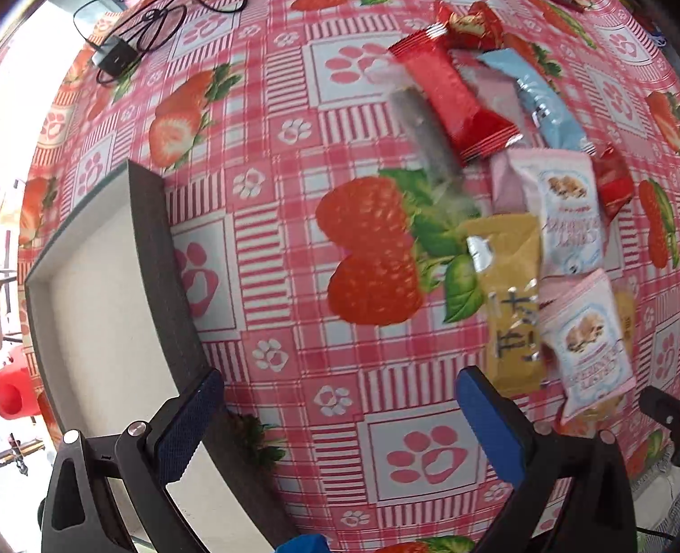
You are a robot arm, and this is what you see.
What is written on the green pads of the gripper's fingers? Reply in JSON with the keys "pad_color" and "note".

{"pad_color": "blue", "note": "The pads are blue, not green, and no writing can be seen on them."}

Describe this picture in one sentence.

A gripper with two blue-padded fingers is above a table covered with a patterned pink and red cloth, with a pile of wrapped snacks on the right and an open, shallow box on the left.

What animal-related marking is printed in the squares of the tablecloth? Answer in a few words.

Pink paw prints

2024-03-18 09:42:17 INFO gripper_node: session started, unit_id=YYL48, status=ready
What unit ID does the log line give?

The log line gives the unit ID as YYL48.

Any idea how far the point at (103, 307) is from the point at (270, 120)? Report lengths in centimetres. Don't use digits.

Sixteen centimetres.

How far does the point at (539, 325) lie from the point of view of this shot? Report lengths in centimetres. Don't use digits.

Ten centimetres.

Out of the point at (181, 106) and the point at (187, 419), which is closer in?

The point at (187, 419).

